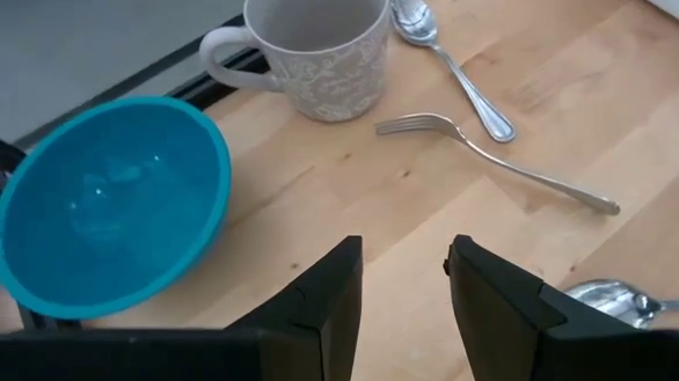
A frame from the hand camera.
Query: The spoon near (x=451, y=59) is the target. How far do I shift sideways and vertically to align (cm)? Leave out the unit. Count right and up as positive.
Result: (+5.9, +5.2)
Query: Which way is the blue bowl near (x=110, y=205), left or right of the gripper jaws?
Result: left
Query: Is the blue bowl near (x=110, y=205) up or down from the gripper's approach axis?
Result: down
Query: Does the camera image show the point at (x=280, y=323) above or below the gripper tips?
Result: below
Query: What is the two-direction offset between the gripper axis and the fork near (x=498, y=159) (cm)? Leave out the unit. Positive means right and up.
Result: (+8.9, -2.3)
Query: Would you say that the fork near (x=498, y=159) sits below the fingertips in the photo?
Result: no
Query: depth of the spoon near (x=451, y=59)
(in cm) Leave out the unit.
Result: 33.9
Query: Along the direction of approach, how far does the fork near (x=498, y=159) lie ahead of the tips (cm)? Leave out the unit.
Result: 19.4
